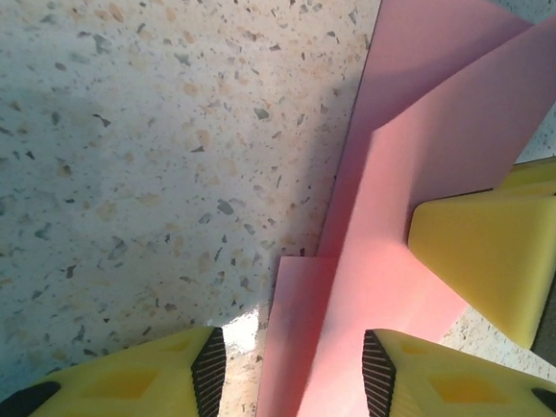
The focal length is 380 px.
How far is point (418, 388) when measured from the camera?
0.062 m

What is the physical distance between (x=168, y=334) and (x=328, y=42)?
0.091 metres

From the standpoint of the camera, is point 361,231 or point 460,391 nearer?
point 460,391

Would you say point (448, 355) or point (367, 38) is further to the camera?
point (367, 38)

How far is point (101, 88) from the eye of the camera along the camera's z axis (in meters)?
0.078

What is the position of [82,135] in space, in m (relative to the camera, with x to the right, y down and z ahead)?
(-0.040, -0.015, 0.077)

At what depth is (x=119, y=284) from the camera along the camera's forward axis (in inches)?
3.34

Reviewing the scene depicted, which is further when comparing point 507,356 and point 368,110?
point 507,356

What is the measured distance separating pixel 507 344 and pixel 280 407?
149 mm

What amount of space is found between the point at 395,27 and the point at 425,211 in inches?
2.42

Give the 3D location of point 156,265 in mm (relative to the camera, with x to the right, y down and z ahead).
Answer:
(-29, 13, 89)

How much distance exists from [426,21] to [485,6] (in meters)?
0.026

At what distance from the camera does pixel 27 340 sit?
76 millimetres

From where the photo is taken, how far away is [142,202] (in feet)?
0.280

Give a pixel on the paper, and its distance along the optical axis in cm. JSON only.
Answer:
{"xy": [433, 170], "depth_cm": 11.1}

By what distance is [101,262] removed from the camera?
0.082 metres

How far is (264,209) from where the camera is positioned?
103 millimetres

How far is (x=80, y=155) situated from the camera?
0.077 meters
